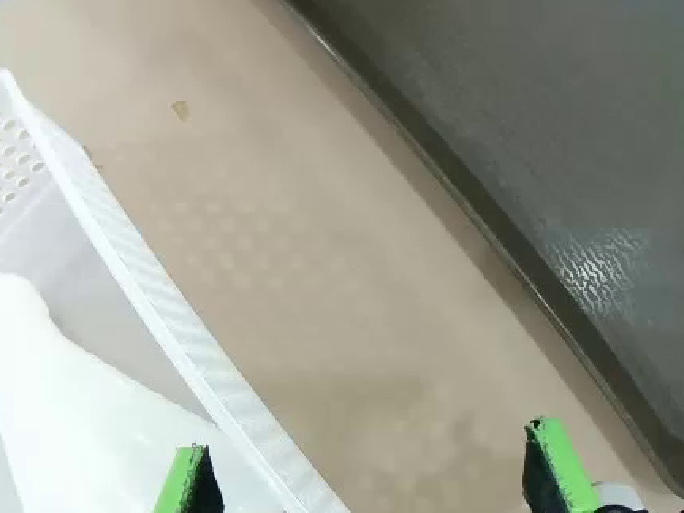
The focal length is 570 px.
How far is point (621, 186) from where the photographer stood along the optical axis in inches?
9.52

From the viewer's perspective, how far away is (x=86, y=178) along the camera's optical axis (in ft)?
0.79

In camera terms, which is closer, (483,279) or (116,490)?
(116,490)

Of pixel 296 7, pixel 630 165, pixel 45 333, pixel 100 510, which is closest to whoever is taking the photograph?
pixel 100 510

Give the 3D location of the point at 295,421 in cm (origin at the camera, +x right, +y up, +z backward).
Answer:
(-2.1, -7.3, -24.7)

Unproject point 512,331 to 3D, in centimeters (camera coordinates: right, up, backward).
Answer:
(7.4, -3.2, -24.0)

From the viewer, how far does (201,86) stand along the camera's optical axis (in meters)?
0.28

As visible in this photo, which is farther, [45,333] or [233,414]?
[45,333]

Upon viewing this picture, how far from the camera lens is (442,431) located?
0.777 ft

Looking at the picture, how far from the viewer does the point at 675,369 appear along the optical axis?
0.733 feet

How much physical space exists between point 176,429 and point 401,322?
0.352ft

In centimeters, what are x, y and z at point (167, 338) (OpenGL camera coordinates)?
(-6.1, -2.8, -19.1)

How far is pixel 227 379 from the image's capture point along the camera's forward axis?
0.23 meters

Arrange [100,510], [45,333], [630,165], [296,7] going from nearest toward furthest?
[100,510], [45,333], [630,165], [296,7]

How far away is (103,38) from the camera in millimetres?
302

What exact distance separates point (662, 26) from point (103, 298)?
0.32 meters

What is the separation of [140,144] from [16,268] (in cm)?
9.9

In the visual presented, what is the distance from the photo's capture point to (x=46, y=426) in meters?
0.19

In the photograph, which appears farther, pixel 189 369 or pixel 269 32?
pixel 269 32

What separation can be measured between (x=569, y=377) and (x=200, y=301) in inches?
6.76

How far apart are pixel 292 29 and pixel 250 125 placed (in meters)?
0.06

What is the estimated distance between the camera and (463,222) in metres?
0.25

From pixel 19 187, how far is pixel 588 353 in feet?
0.95
